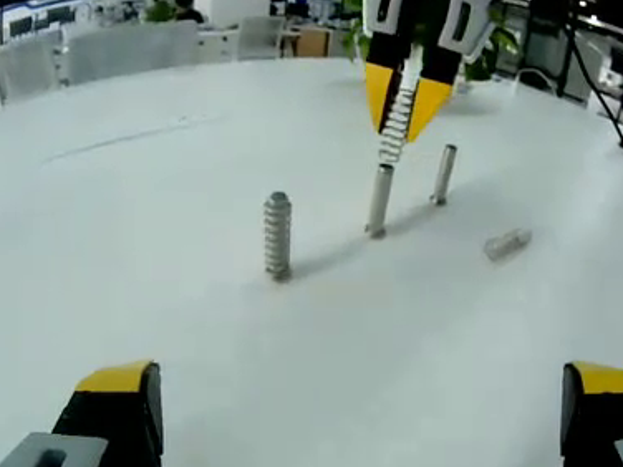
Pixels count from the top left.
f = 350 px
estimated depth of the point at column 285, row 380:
17 cm.
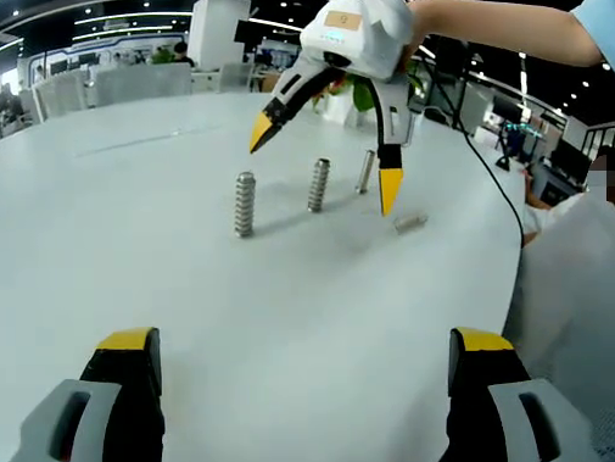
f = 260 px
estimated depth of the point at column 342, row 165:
42 cm.
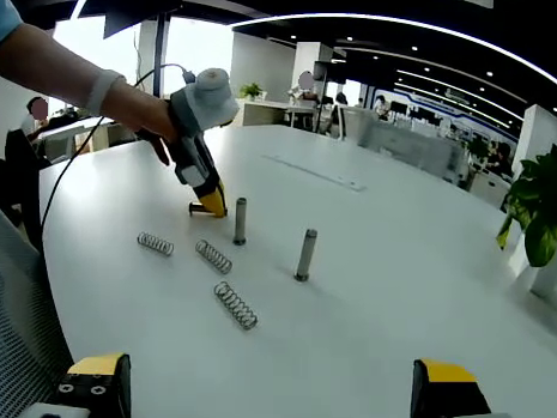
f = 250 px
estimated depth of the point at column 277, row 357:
18 cm.
